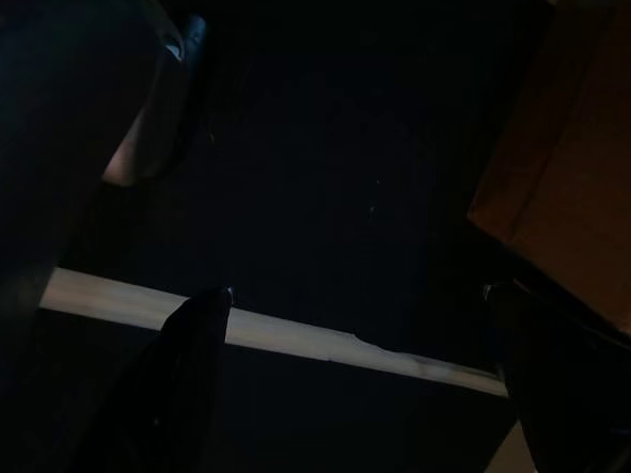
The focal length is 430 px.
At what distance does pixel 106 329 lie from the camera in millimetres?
384

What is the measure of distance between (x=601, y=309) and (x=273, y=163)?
241 millimetres

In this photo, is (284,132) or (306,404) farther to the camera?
(306,404)

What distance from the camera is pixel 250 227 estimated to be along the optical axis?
1.181 feet

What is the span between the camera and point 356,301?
400mm

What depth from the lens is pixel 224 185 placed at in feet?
1.128

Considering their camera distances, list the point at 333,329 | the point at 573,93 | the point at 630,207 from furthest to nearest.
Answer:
the point at 333,329, the point at 573,93, the point at 630,207

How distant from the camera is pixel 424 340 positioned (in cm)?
42.8

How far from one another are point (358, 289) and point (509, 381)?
30.5 cm

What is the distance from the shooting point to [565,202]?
269mm

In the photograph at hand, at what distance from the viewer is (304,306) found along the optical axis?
39.5 centimetres

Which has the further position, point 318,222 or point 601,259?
point 318,222

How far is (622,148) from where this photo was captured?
0.236 m

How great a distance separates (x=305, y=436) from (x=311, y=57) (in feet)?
1.202

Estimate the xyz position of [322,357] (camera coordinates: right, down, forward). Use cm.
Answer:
(0.7, 11.7, 41.8)

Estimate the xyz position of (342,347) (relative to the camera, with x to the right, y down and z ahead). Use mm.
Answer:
(26, 107, 418)

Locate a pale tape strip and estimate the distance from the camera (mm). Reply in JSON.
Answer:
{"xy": [272, 334], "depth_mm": 402}

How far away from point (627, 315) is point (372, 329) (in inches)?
8.82
